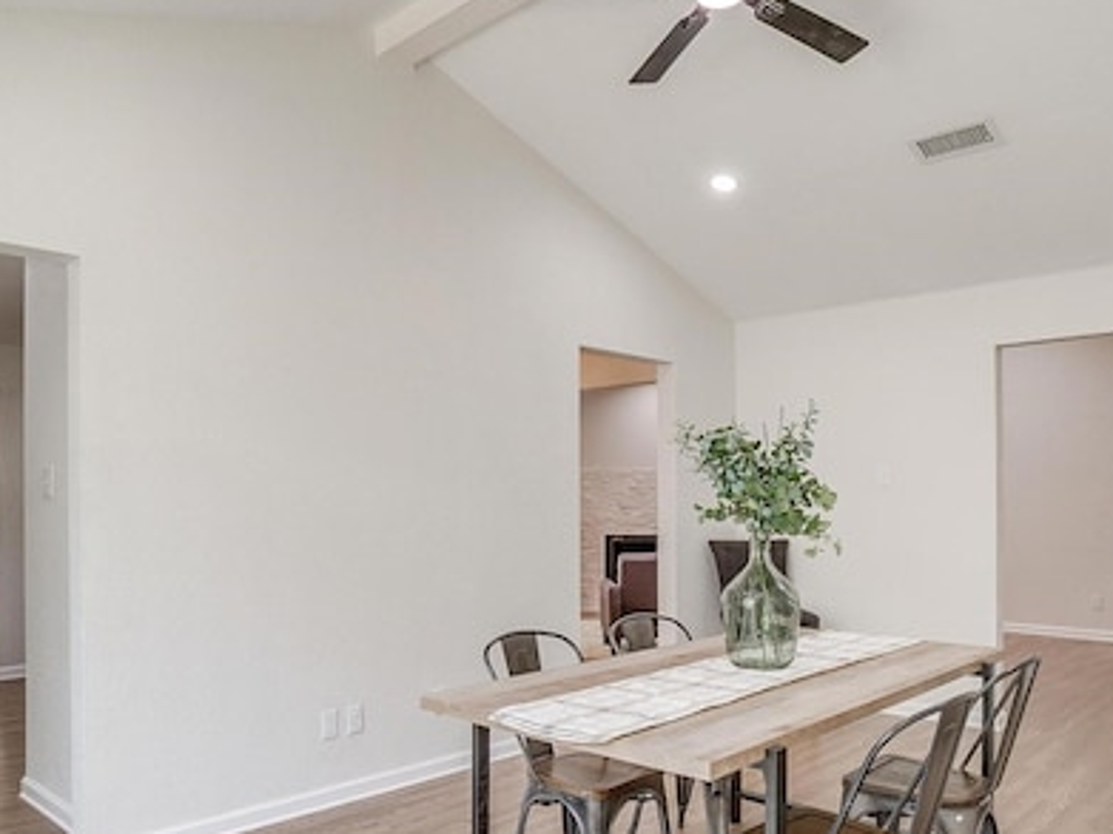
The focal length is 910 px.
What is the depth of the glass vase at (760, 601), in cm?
270.5
